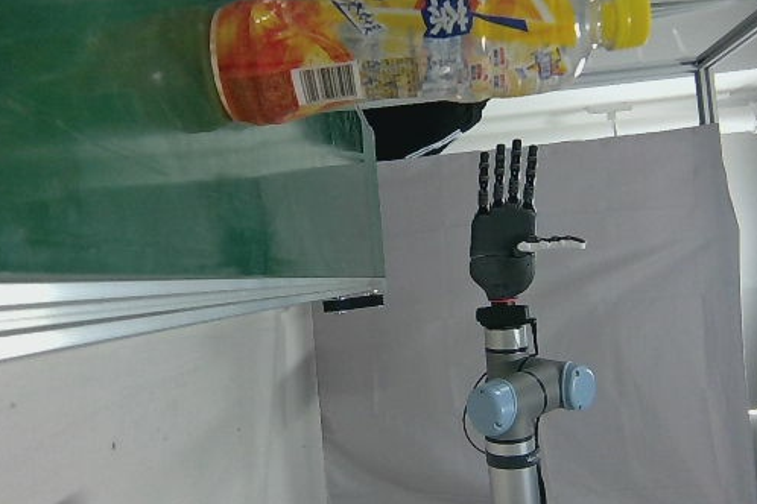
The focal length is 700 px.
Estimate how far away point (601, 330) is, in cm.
153.4
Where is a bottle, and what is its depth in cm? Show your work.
Pixel: (511, 29)
Edge pixels: (213, 70), (649, 11)
Apparent size = √((649 - 213)² + (70 - 11)²) = 440 px
True size ≈ 22.7 cm
Depth = focal length × true size / apparent size = 700 × 22.7 / 440 = 36.1 cm
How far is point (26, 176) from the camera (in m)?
0.180
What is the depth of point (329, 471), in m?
1.591
